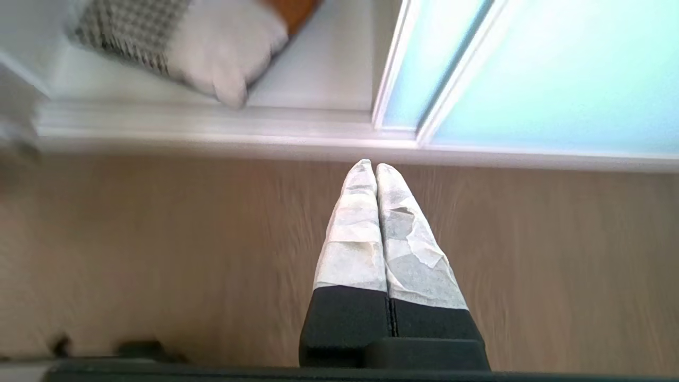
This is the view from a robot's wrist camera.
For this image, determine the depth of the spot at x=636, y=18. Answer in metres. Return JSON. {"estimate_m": 0.448}
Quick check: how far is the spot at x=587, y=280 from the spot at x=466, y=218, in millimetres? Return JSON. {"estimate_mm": 306}
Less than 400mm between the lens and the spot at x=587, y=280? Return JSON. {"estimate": false}
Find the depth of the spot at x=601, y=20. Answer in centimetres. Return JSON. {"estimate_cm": 45.1}
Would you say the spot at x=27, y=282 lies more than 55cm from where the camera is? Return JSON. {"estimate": true}
